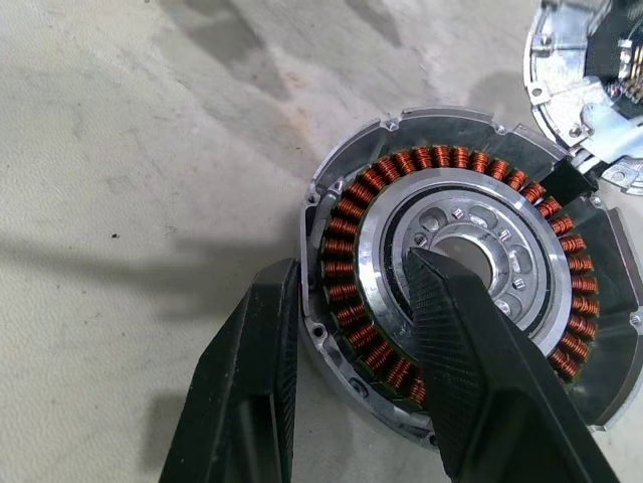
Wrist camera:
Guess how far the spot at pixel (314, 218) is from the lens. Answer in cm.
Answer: 11.8
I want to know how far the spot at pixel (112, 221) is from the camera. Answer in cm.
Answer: 11.6
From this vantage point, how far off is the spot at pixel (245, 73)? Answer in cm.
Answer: 15.7
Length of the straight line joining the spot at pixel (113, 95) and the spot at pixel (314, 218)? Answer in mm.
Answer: 83
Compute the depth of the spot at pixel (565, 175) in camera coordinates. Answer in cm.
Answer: 12.8
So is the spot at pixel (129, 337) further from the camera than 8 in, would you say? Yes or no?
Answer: No.
